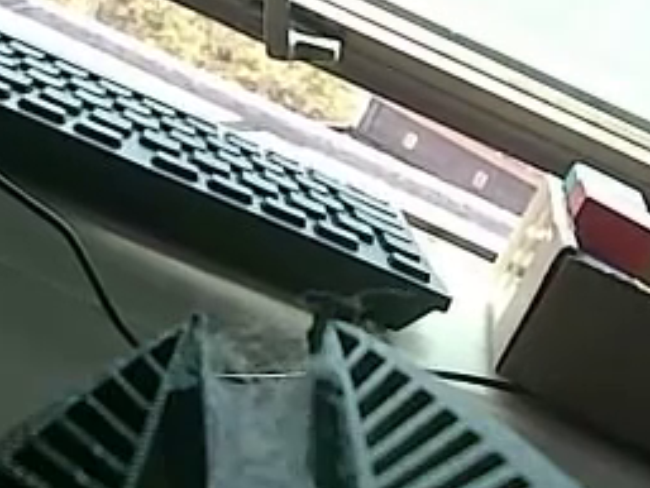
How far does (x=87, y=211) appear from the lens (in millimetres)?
373

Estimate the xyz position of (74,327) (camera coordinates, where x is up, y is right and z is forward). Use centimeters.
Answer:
(-2.9, -8.8, 39.9)

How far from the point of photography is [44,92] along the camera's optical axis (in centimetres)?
38.6

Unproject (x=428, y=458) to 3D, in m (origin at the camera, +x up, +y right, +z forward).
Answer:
(-0.020, 0.009, 0.107)

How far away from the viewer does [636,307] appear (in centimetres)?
37.6

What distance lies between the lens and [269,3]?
694mm

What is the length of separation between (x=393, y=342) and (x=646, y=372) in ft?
0.270

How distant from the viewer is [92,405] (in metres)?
0.118

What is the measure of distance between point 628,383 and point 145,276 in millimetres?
162

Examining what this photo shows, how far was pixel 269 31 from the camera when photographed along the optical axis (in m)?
0.708

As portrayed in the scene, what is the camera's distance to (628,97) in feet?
2.561

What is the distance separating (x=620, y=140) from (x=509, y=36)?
101mm

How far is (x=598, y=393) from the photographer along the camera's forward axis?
38.9 centimetres

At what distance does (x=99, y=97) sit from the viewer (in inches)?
16.61

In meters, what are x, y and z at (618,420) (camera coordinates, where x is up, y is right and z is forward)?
(-0.059, 0.097, 0.392)

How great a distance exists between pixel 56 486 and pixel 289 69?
0.689 meters
